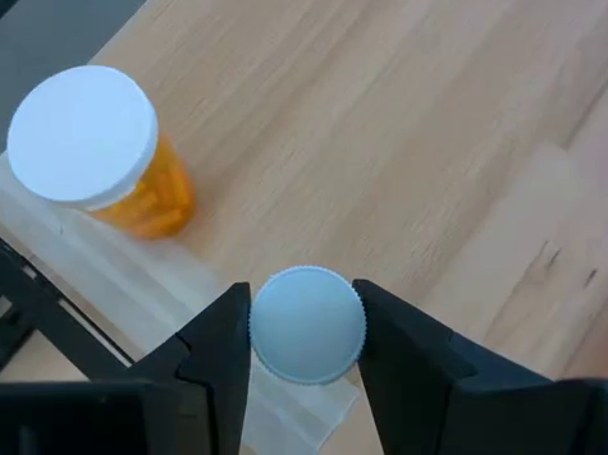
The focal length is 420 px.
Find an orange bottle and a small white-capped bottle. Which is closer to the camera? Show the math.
Orange bottle: pixel (100, 148), depth ≈ 12.1 cm
Small white-capped bottle: pixel (307, 322), depth ≈ 9.0 cm
Compare the depths: 9.0 < 12.1
Closer to the camera: small white-capped bottle
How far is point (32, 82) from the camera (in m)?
1.410
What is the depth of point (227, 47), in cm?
20.5
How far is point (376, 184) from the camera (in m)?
0.179
